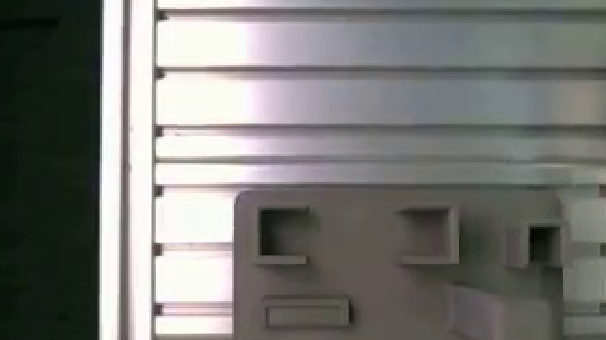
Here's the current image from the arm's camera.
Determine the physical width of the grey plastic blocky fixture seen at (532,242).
about 40 mm
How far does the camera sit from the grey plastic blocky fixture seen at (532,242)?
about 478 mm
